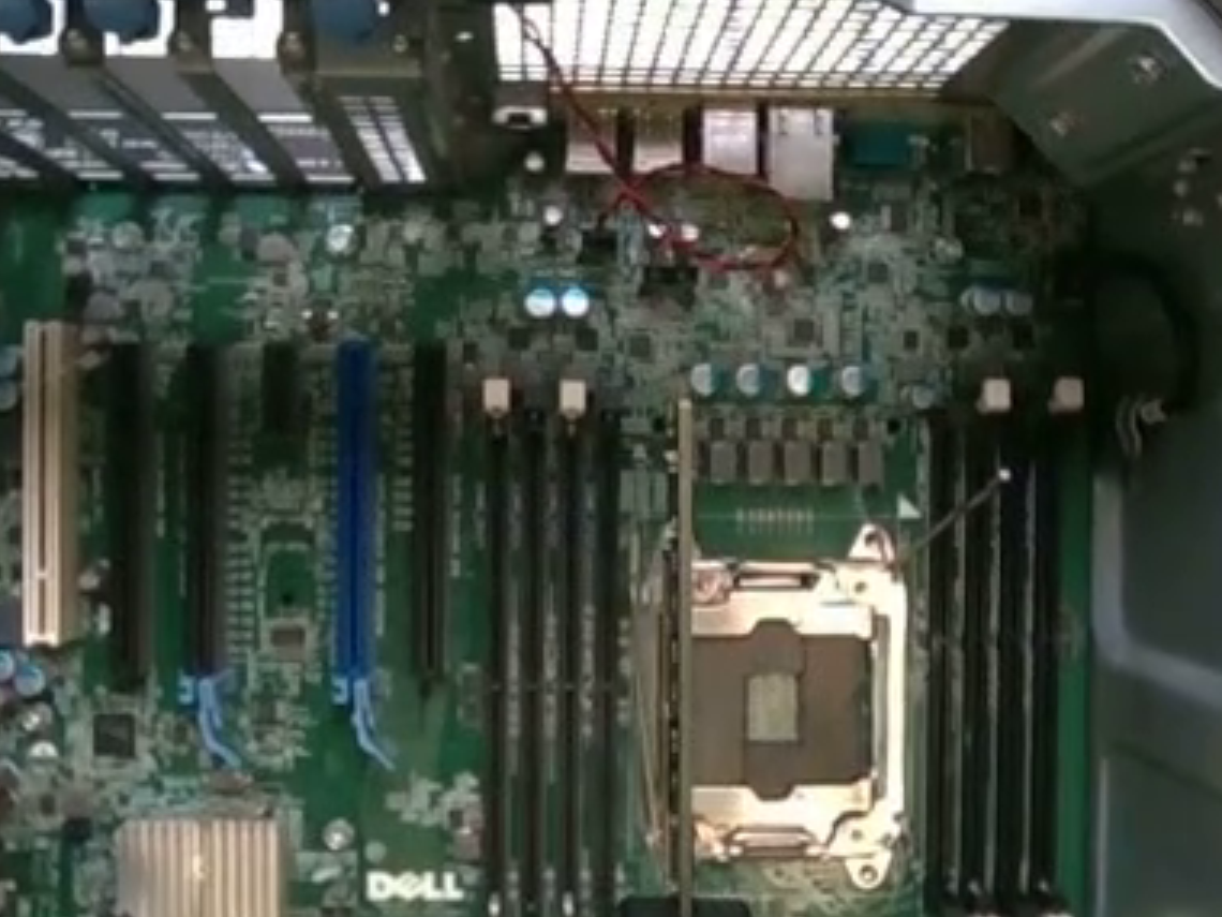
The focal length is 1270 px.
Would the CPU socket at x=799, y=641 make it through a 4 centimeters-wide passage? Yes or no?
No.

In this picture, how far from the camera is the CPU socket at x=799, y=641? Use cm. Digits only.
35.5

